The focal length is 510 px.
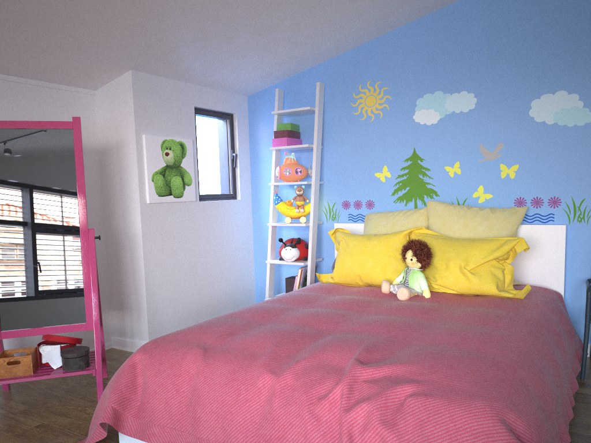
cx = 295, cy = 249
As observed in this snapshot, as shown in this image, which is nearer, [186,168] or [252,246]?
[186,168]

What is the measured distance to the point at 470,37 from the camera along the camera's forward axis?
10.7 ft

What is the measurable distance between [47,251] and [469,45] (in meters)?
2.82

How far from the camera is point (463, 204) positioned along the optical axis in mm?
3411

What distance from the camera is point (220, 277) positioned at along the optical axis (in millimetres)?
4006

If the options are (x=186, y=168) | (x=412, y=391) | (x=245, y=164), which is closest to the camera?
(x=412, y=391)

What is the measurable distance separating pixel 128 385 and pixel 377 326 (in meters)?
1.05

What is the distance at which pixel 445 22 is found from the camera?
3.34 meters

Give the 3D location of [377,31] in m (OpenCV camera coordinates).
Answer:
(0.56, -1.49, 3.49)

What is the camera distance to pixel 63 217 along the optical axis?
2704 mm

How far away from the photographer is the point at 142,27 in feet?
8.93

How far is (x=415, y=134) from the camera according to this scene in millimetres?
3527

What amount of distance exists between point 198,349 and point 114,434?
0.64 metres

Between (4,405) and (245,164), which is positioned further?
(245,164)

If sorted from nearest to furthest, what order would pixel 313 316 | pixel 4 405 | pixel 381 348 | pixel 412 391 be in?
1. pixel 412 391
2. pixel 381 348
3. pixel 313 316
4. pixel 4 405

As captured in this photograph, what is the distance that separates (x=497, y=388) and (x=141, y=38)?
251 cm

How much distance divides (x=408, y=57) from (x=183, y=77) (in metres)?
1.55

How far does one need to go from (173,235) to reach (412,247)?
66.6 inches

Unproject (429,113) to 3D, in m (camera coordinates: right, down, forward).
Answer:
(0.91, -0.92, 3.46)

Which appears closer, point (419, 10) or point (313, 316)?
point (313, 316)

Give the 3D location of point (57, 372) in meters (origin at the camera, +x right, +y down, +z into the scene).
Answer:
(-1.22, 0.63, 2.62)

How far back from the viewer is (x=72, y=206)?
2.72m

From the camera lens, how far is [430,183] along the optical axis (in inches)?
138
